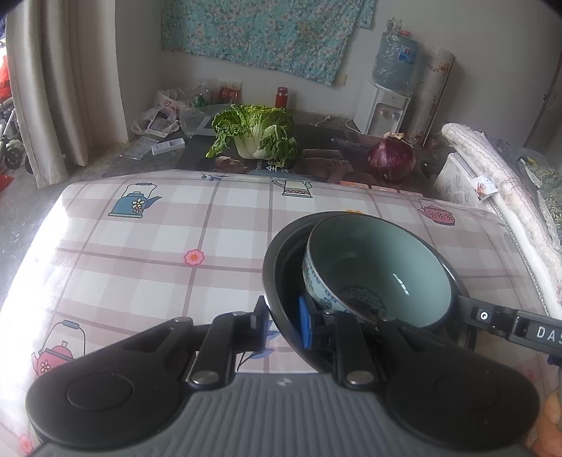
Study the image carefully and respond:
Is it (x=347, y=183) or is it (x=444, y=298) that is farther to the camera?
(x=347, y=183)

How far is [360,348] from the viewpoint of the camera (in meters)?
0.072

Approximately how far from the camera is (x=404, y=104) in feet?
4.787

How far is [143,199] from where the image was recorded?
30.5 centimetres

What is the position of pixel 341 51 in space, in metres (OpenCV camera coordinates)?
(0.397, -1.271, 1.409)

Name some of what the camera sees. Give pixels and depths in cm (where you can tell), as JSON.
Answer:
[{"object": "wider dark metal bowl", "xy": [278, 281], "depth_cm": 15.4}, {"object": "red onion", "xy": [392, 158], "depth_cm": 45.1}, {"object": "table", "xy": [141, 253], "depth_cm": 25.1}, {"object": "rolled quilt", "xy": [509, 197]}, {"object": "cabbage", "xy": [256, 137], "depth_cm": 43.6}, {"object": "teal bowl", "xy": [379, 267], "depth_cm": 20.4}]

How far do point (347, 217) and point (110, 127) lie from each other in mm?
1586

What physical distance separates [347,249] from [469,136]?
61.7cm

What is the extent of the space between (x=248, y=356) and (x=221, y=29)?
72.71 inches

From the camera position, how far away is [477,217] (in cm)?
39.1

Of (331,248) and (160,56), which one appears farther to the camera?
(160,56)

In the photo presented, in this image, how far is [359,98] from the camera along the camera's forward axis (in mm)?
1670

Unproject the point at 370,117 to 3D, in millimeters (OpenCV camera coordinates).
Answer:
(589, -822, 1578)

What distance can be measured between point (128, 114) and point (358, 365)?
163.9 centimetres

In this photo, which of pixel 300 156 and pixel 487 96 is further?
pixel 487 96

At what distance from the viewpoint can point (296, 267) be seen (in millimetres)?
175

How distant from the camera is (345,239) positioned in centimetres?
20.2

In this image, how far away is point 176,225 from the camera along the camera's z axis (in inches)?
11.16
